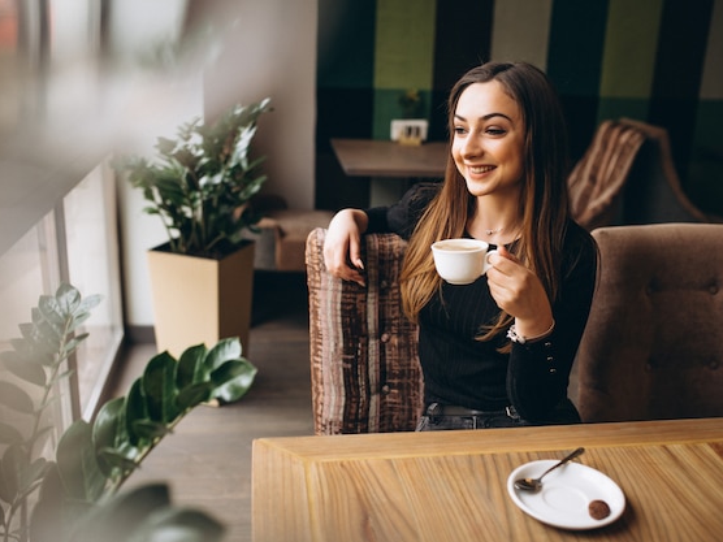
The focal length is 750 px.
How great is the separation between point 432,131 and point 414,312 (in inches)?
120

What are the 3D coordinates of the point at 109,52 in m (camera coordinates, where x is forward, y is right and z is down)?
(2.83, -0.95, -0.82)

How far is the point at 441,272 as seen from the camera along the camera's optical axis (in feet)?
4.07

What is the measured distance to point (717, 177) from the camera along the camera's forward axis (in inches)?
182

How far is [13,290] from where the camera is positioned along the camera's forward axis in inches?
71.6

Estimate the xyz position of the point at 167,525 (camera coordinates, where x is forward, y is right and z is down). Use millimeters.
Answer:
(528, -136, 179)

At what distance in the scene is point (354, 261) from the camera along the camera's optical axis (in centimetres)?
150

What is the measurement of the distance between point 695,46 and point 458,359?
3.69m

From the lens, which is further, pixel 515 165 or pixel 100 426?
pixel 515 165

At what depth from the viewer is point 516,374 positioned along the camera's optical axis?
53.6 inches

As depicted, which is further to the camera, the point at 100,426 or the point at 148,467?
the point at 148,467

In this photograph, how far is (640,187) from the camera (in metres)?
3.78

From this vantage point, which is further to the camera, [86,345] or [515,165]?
[86,345]

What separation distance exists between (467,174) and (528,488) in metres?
0.60

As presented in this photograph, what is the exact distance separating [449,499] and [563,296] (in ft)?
1.77

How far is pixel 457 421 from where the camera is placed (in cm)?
152

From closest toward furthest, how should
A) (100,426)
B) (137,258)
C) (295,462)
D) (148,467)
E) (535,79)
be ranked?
(100,426) < (295,462) < (535,79) < (148,467) < (137,258)

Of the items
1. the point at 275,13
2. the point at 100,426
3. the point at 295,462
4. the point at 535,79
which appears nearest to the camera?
the point at 100,426

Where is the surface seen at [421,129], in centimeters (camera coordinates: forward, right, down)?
(430, 35, -81)

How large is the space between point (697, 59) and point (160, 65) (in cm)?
322

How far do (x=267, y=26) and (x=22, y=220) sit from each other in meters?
2.70

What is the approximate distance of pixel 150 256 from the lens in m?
2.75

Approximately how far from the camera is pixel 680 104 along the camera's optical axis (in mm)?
4500
